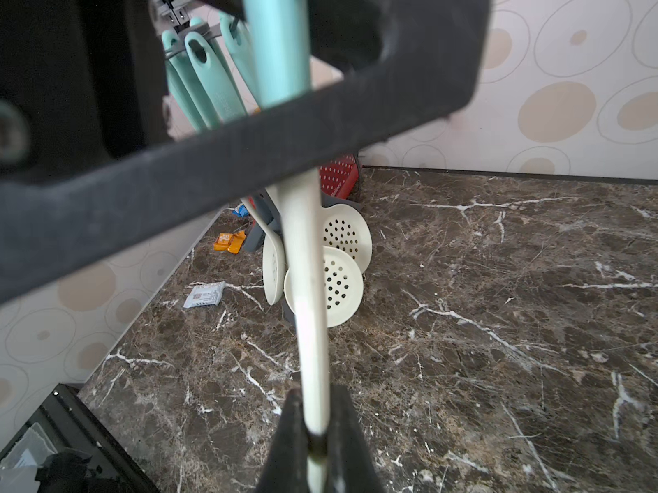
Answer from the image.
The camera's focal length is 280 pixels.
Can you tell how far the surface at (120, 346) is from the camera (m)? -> 0.588 m
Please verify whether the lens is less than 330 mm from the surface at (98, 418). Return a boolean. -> false
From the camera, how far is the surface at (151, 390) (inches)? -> 19.8 in
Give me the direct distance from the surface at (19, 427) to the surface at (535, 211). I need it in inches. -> 41.8 in
